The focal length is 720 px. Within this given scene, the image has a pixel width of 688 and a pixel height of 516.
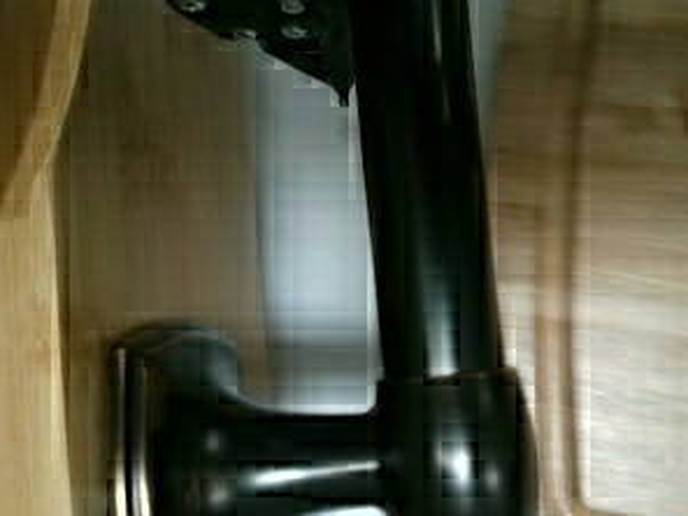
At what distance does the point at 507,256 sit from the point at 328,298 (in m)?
0.055

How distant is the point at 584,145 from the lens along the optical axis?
0.619 ft

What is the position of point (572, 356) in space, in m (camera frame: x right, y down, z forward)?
(0.060, 0.026, 0.186)

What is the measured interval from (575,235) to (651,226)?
2.0 cm

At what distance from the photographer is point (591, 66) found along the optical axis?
0.622 feet

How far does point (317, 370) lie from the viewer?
0.212 m

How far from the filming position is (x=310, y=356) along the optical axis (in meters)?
0.212

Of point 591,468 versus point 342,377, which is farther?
point 342,377

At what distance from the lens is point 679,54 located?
7.29 inches

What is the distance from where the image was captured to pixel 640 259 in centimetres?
18.4

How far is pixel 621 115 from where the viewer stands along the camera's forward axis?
0.614 ft

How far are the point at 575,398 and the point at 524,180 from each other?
59 millimetres

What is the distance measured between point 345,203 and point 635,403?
9.8 centimetres

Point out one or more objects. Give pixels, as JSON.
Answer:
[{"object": "bar", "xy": [424, 210]}]

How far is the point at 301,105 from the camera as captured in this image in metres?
0.218

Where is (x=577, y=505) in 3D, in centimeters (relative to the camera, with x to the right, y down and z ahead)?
(6.1, 6.4, 18.4)
